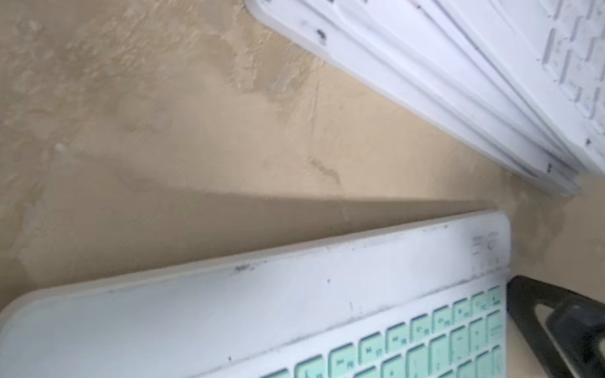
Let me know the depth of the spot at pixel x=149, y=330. approx. 10.8 cm
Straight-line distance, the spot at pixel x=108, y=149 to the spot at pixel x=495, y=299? approx. 19.5 cm
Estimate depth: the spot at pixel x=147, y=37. approx. 11.5 cm
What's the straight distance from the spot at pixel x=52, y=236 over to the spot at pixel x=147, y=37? approx. 5.7 cm
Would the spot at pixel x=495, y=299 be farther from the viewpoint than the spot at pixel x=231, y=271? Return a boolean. true
